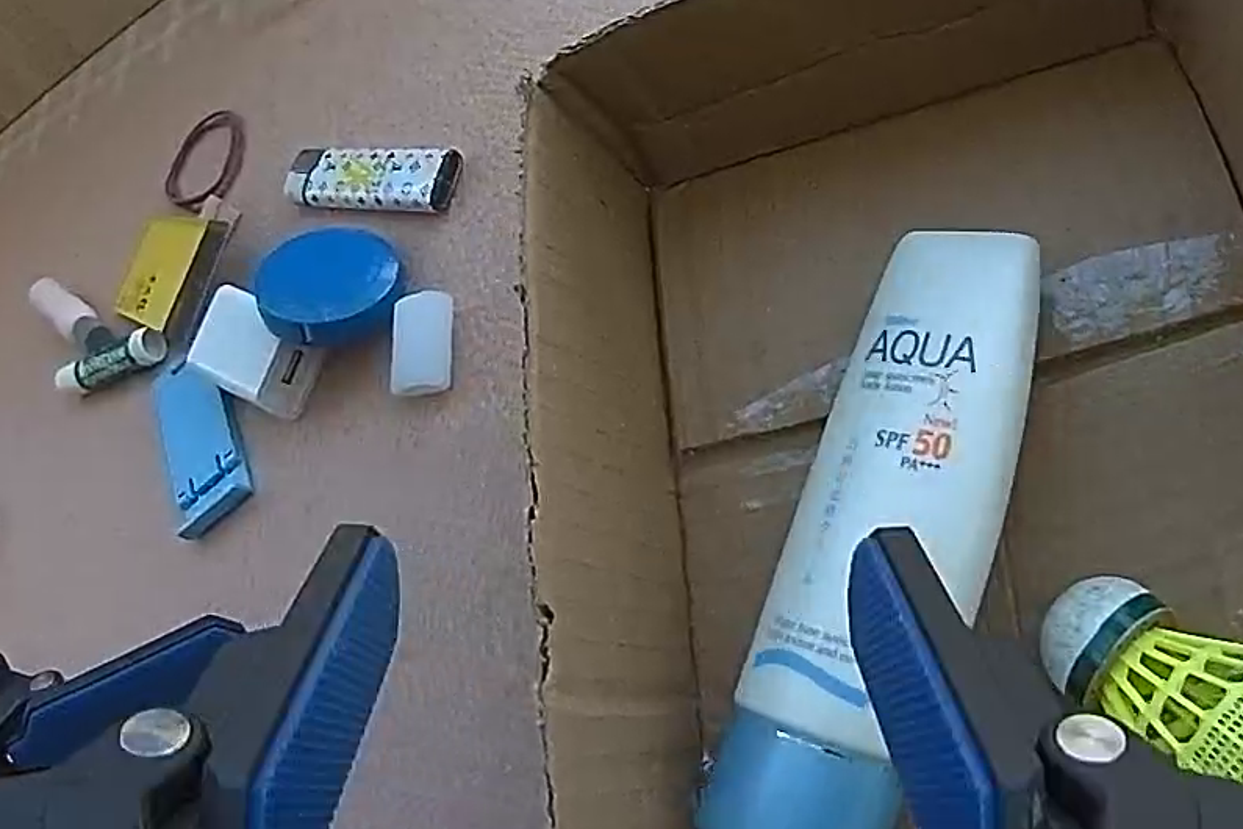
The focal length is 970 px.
If you pull the blue round lid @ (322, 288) toward the centre of the photo, on which side of it are you, left or right?
[1] left
[2] right
2
With pixel x increasing to the right, is the image centre's x minus the blue round lid's x-coordinate positive or negative?
[1] negative
[2] positive
2
